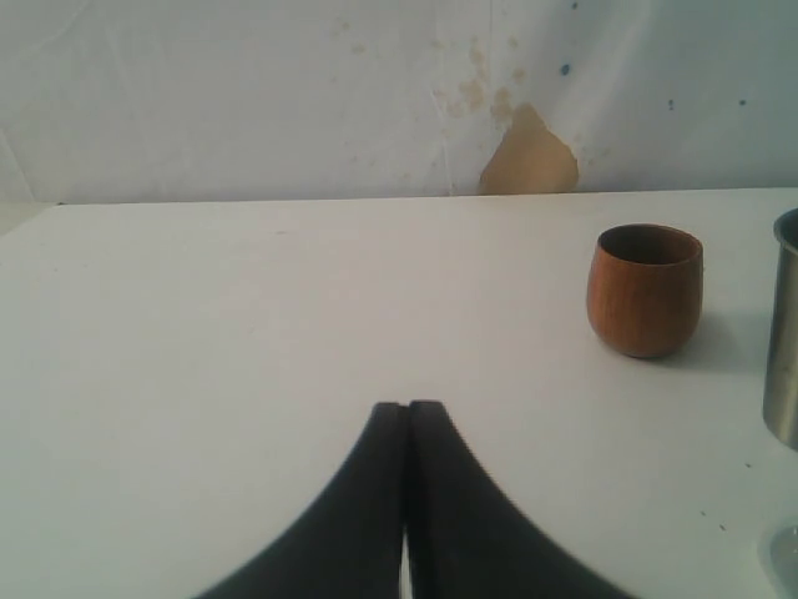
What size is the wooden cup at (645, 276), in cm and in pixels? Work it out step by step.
Actual size ≈ 9.2 cm
Endpoints: (645, 225), (645, 357)
Apparent size = 357 - 225 = 132 px
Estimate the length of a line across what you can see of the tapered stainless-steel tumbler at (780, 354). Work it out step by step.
Actual size ≈ 12.7 cm
Endpoints: (780, 217), (780, 441)
Apparent size = 441 - 217 = 224 px
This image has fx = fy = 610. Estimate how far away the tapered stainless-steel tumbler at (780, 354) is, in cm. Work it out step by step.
Depth = focal length × actual size / apparent size = 610 × 12.7 / 224 = 34.6 cm
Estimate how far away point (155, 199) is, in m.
0.792
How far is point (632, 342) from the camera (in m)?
0.410
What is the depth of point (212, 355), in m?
0.470
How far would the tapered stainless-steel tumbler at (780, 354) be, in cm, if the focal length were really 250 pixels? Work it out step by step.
Depth = focal length × actual size / apparent size = 250 × 12.7 / 224 = 14.2 cm
